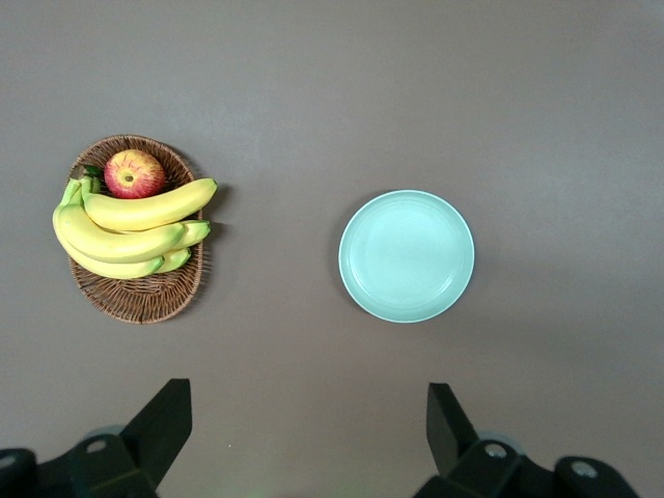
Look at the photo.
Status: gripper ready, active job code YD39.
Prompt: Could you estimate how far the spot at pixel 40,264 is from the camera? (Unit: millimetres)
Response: 631 mm

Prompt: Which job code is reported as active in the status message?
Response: The active job code is YD39.

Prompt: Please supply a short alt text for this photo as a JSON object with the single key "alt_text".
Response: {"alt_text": "A basket of bananas and an apple beside an empty turquoise plate on a grey surface, with black gripper fingers below."}

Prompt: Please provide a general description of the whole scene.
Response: A brown basket holding a red and yellow apple and a bunch of bananas rests on the left side of a plain grey surface. An empty turquoise plate lies to the right of it. Two black gripper fingers are visible along the lower edge of the view.

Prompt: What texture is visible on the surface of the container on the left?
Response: The container has a woven, wicker-like texture.

